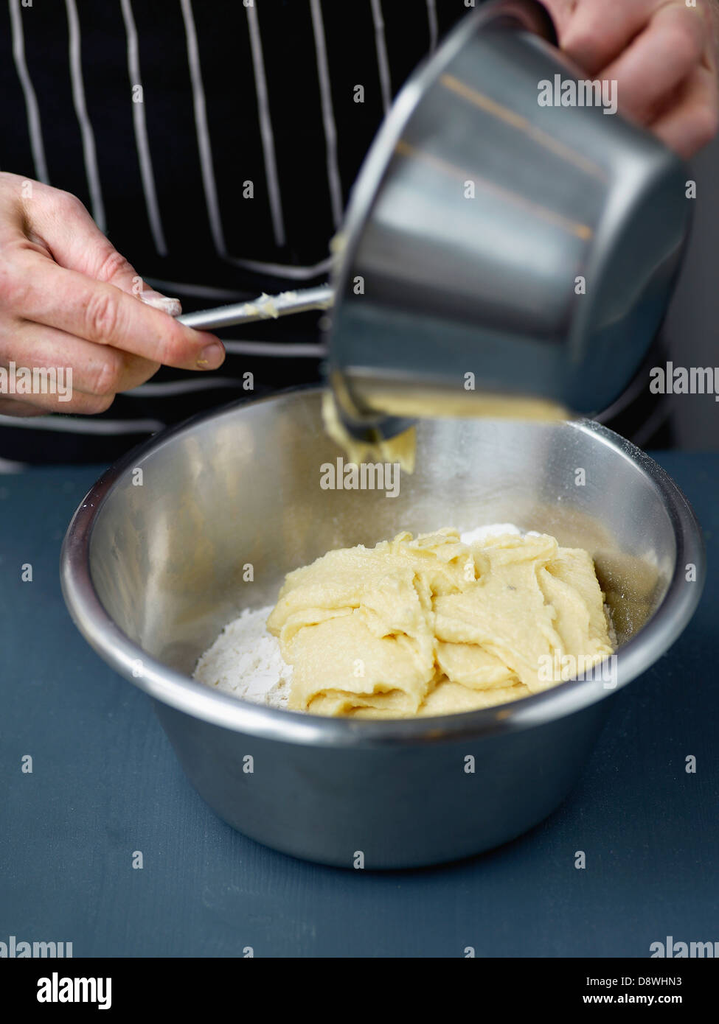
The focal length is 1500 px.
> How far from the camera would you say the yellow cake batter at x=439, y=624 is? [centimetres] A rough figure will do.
57 cm.
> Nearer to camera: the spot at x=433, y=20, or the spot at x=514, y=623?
The spot at x=514, y=623.
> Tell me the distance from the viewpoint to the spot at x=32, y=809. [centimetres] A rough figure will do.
58 cm.
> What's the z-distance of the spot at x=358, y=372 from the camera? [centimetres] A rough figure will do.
48 cm.
